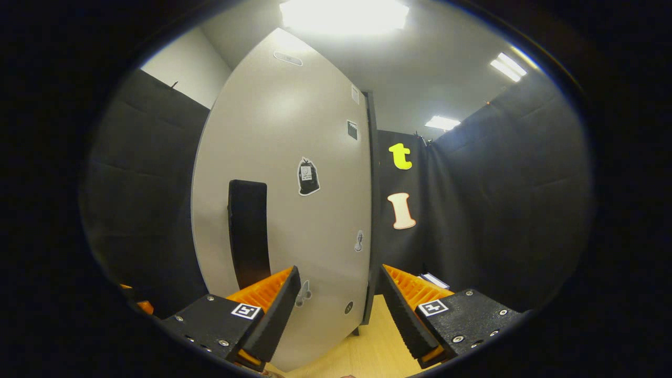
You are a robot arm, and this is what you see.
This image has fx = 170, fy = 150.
- the spot at pixel (407, 251) camera range (centimetres): 103
- the spot at pixel (191, 187) depth (from camera) (centimetres): 11
- the spot at pixel (350, 130) distance to camera (centimetres): 33
- the spot at pixel (425, 270) distance from lens (centimetres): 97
- sensor-to-spot at pixel (192, 200) distance (centimetres): 10
- deeper of the spot at pixel (388, 168) and the spot at pixel (475, 138): spot at pixel (388, 168)
